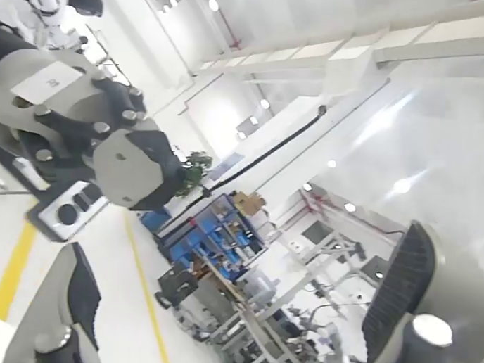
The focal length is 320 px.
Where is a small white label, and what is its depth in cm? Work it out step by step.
Pixel: (46, 82)
Opposite edges: (22, 98), (70, 67)
Size in pixels = √((70 - 22)² + (98 - 67)²) = 57 px
True size ≈ 3.7 cm
Depth = focal length × true size / size in pixels = 320 × 3.7 / 57 = 20.8 cm
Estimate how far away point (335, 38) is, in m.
8.182
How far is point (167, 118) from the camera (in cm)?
979.5
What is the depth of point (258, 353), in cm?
441.0
